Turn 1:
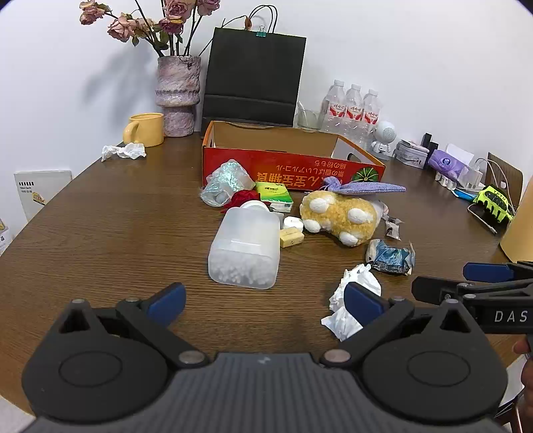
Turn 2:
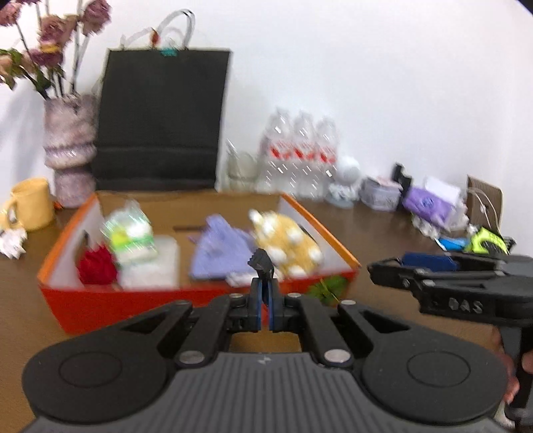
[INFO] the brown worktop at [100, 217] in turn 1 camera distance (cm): 30
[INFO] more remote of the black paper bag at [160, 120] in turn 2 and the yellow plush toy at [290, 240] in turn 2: black paper bag
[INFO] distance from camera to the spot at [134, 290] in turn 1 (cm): 21
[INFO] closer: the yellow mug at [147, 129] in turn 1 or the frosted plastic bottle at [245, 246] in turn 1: frosted plastic bottle
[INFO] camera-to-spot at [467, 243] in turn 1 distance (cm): 38
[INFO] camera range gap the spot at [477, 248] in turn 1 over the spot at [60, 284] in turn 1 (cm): 17
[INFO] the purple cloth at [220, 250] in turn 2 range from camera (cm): 32
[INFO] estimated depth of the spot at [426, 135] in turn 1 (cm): 81
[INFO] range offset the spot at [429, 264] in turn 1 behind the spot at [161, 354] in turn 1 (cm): 25
